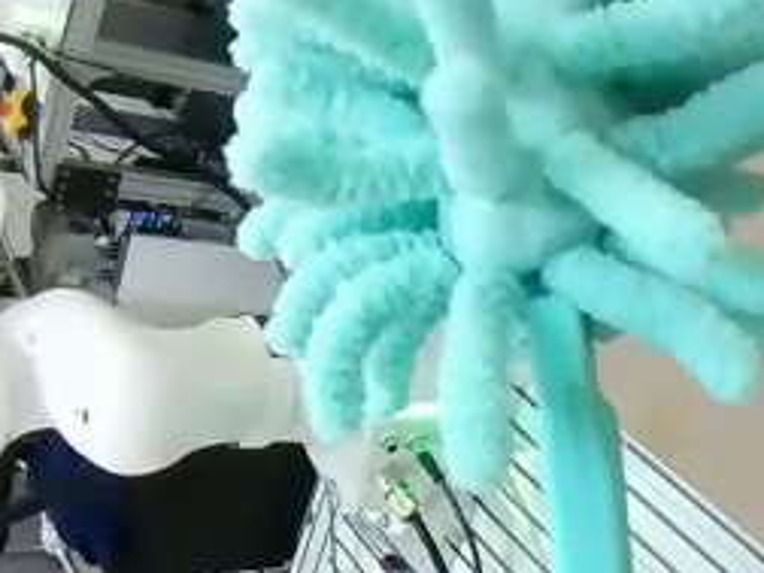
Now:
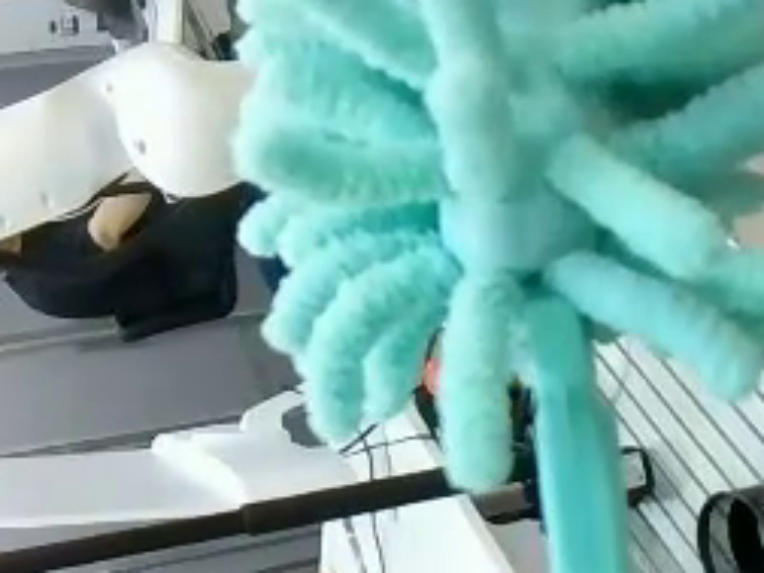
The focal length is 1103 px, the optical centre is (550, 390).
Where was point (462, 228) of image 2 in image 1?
moved
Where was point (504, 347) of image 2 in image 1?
moved
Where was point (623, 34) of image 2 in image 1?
moved
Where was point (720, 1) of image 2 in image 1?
moved
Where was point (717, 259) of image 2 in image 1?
moved
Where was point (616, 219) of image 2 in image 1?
moved
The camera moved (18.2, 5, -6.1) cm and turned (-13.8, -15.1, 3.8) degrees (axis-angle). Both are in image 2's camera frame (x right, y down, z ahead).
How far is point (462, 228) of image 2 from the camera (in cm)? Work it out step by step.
Same point in image 1: it moved, so can't triangulate
Depth by eye ≈ 11.7 cm
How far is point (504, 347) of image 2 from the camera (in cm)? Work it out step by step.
Same point in image 1: it moved, so can't triangulate
Depth by eye ≈ 11.8 cm
